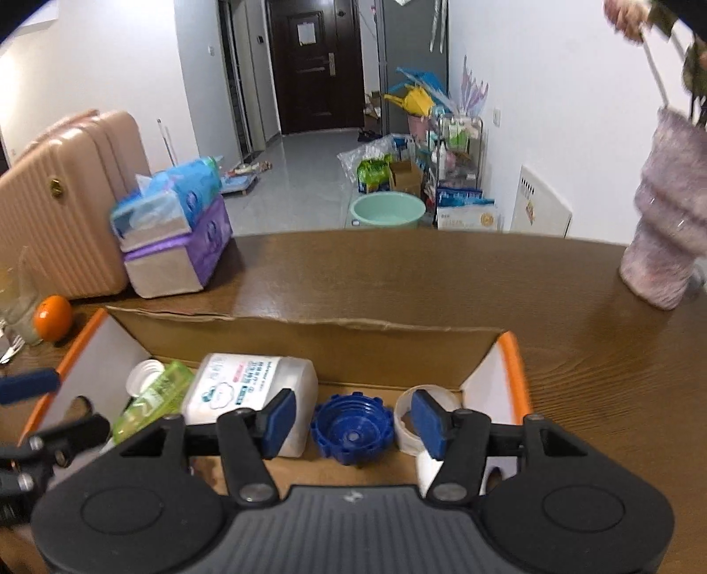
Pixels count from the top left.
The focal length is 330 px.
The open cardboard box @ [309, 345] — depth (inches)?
8.9
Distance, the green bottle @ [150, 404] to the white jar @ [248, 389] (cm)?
9.0
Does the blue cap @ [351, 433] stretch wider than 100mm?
Nope.
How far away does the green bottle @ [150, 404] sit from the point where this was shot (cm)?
21.1
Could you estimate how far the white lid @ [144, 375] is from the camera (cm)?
24.8
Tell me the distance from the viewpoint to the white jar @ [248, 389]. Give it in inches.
8.0
